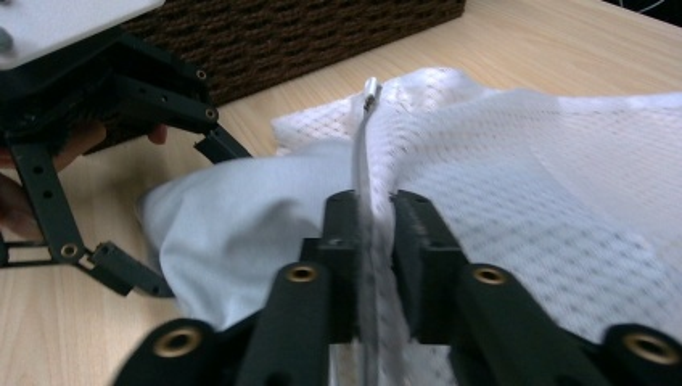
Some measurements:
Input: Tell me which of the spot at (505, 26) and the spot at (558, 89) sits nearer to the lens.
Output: The spot at (558, 89)
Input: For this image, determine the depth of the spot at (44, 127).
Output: 13.6 cm
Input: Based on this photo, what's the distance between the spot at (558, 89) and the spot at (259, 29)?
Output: 23.7 cm
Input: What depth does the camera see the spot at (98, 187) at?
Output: 24.9 cm
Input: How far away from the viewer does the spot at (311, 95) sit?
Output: 29.5 cm
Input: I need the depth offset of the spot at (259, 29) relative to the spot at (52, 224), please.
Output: 13.9 cm
